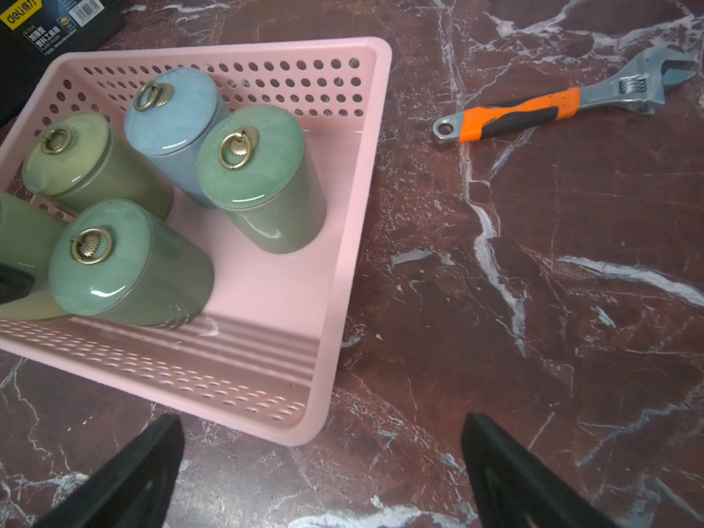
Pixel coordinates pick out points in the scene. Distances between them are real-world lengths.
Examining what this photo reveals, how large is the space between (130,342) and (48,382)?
90 mm

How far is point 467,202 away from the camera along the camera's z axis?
26.3cm

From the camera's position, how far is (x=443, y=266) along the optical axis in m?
0.248

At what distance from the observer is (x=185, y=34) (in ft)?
1.263

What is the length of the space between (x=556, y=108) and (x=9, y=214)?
42.0 cm

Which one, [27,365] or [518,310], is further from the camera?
[27,365]

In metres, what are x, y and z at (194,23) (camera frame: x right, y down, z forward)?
(-0.221, -0.315, 0.389)

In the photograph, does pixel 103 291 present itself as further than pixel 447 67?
No

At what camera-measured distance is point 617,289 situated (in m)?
0.232

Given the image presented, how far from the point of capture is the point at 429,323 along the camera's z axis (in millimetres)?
236

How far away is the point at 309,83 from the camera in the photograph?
258 millimetres

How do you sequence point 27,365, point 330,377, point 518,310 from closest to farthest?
point 330,377, point 518,310, point 27,365

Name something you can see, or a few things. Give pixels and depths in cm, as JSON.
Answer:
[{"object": "pink basket", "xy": [354, 207], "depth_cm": 17.9}, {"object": "adjustable wrench", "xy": [546, 108], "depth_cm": 26.7}]

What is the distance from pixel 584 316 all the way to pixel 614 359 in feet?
0.094

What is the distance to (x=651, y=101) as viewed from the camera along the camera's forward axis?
26.2 centimetres

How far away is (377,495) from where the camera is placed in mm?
205

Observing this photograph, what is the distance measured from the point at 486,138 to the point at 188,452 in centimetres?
35.3

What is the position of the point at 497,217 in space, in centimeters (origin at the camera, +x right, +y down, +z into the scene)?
(11.7, -3.6, 25.7)
